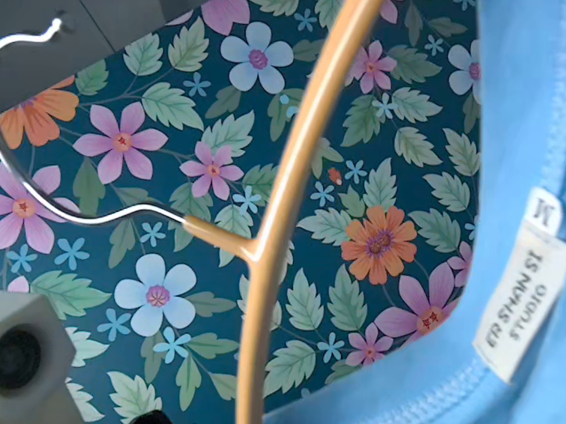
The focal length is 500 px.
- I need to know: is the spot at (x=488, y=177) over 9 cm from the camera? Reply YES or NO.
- YES.
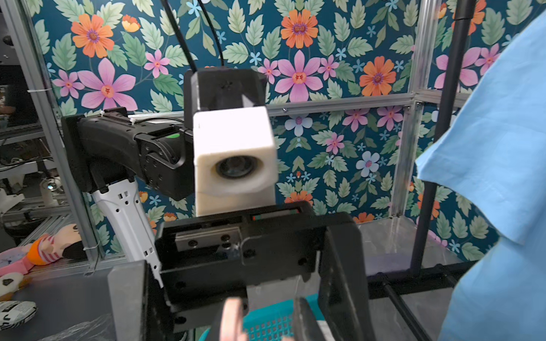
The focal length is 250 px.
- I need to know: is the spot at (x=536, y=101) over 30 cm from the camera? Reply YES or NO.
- NO.
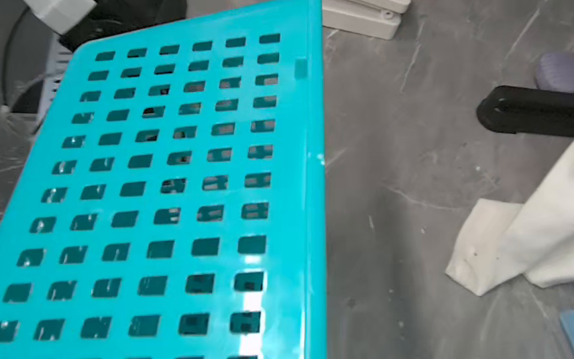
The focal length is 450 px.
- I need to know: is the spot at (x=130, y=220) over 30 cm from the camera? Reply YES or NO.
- NO.
